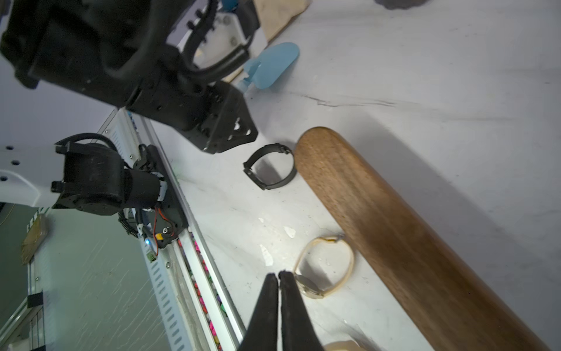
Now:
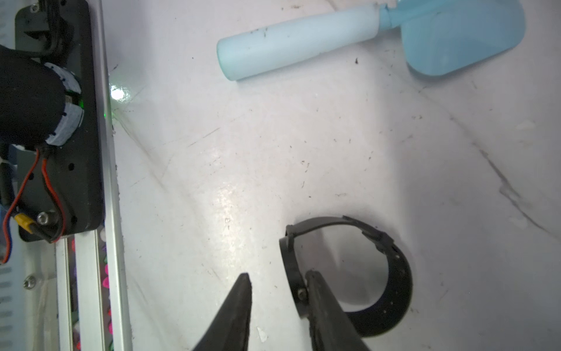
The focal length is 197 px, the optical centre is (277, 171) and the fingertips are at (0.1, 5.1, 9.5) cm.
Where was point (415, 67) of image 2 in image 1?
[261, 87]
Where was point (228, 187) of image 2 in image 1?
[226, 174]
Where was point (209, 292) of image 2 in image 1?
[241, 219]
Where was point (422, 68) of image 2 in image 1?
[264, 86]
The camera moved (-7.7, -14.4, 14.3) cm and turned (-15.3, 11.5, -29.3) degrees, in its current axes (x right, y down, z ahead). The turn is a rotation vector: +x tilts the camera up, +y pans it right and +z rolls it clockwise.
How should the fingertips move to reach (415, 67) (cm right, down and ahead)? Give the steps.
Match in image 1: (261, 87)
Lens distortion: small, but non-square pixels can throw off triangulation
Depth ≈ 11.3 cm
Right of the camera ≈ 8.0 cm
Down from the camera ≈ -5.6 cm
From the fingertips = (right, down, depth) - fingertips = (8.0, -5.6, 11.3) - (0.1, 5.1, 9.5) = (7.9, -10.7, 1.8) cm
Is that point where the fingertips would close? no
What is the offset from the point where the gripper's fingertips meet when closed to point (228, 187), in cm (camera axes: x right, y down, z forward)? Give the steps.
Match in image 1: (226, 174)
Lens distortion: small
Without the rotation = (226, 174) rotated by (15.3, -11.5, 29.3) degrees = (199, 81)
Shift in y = 81 - 187 = -106 px
Pixels from centre = 81 - 171 = -90 px
Depth = (focal length × move down - pixels from centre × move ahead) / shift = (197 × (-14.4) - (-90) × 14.3) / (-106) = (-2836.8 - (-1287)) / (-106) = -1549.8 / (-106) = 14.6 cm
Right of the camera = (x - centre x) × depth / focal length = (228 - 277) × 14.6 / 197 = -3.6 cm
Down from the camera = (y - centre y) × depth / focal length = (187 - 171) × 14.6 / 197 = 1.2 cm
From the fingertips = (right, down, depth) - fingertips = (-3.6, 1.2, 14.6) - (0.1, 5.1, 9.5) = (-3.7, -3.9, 5.1) cm
Is that point where the fingertips would close? no
